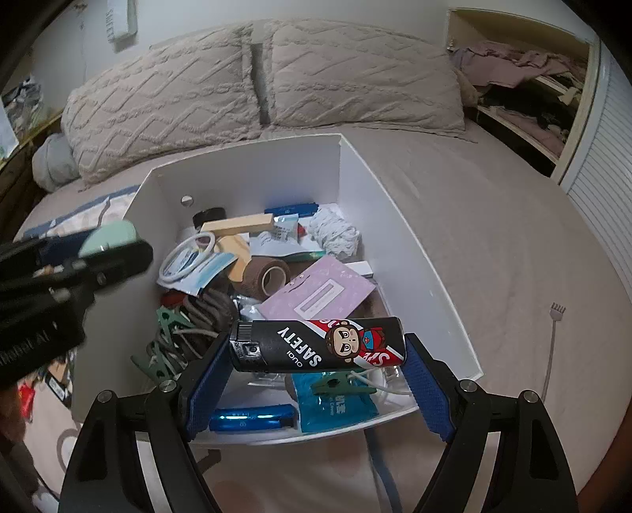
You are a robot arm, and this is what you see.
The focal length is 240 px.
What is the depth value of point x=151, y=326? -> 21.4 centimetres
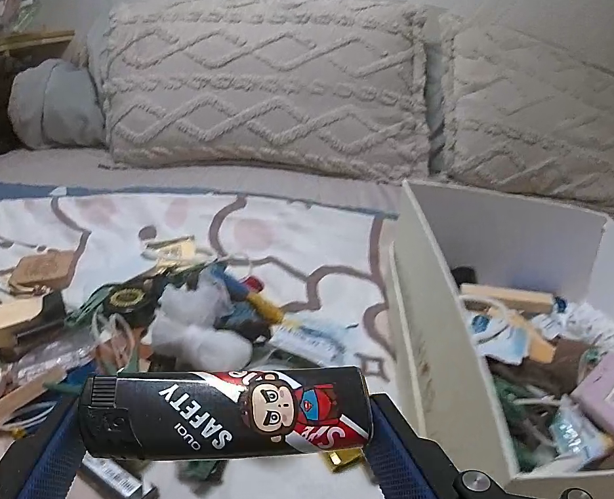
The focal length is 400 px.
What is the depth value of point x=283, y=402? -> 10.0 centimetres
